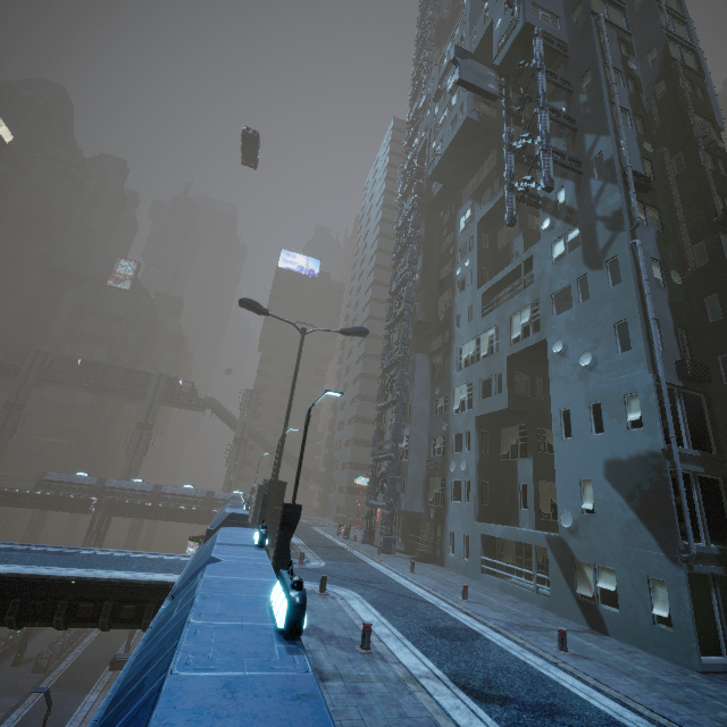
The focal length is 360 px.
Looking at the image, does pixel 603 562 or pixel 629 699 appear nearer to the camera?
pixel 629 699

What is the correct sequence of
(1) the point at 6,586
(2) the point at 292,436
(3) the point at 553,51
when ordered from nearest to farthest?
(1) the point at 6,586, (3) the point at 553,51, (2) the point at 292,436

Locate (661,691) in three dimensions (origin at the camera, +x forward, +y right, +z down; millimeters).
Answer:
(8555, 7018, 7713)

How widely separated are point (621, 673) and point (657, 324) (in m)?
11.6

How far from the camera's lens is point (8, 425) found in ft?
162

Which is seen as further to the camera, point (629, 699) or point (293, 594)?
point (629, 699)

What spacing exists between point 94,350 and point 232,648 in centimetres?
7730

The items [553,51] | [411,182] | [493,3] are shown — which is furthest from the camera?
[411,182]

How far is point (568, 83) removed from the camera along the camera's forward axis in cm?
2048

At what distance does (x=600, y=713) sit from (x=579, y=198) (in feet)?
64.1

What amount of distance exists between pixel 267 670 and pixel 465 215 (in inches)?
1268

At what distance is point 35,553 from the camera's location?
551 inches

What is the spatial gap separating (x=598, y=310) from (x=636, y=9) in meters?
25.7

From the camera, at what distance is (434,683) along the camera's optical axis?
25.2 ft

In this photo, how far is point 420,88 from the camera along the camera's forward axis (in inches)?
1750

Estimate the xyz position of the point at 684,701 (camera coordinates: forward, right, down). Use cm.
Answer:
(817, 721, 760)

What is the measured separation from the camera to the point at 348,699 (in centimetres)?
668

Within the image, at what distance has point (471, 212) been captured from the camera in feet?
95.4

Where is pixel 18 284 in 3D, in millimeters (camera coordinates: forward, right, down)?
(78125, -74097, -16968)

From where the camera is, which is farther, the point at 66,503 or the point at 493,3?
the point at 66,503

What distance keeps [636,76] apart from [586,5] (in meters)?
5.39

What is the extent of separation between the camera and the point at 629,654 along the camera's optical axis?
10.8 m

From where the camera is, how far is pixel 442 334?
31.4 metres
